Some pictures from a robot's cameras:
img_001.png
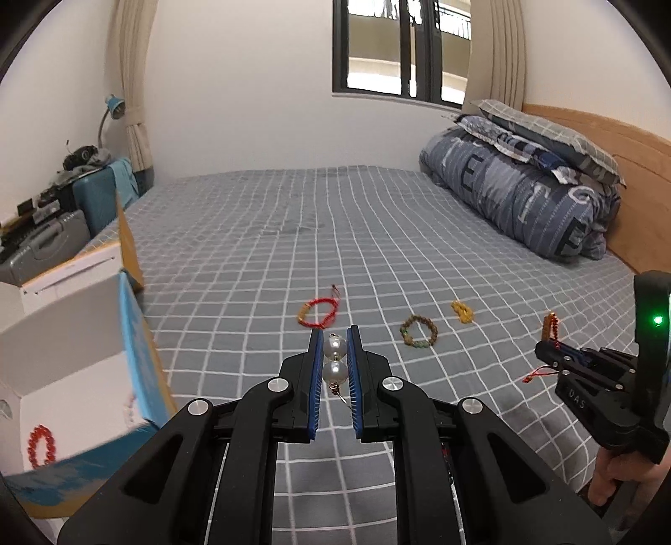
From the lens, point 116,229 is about 0.704 meters away.
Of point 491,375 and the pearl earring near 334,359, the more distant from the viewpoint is point 491,375.
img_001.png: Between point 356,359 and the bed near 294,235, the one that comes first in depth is point 356,359.
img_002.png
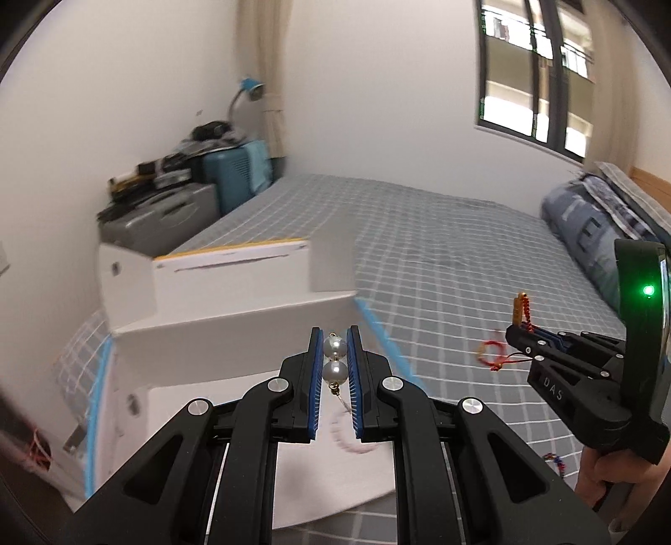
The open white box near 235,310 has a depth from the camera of 0.294 meters.
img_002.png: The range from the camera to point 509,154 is 0.962 meters.
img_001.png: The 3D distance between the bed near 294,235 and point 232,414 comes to 0.630 meters.
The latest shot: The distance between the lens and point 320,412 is 0.314 meters.
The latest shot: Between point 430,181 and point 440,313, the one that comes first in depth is point 440,313.
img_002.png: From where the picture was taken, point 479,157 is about 1.032 meters away.
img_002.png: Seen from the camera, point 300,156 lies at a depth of 1.286 meters.
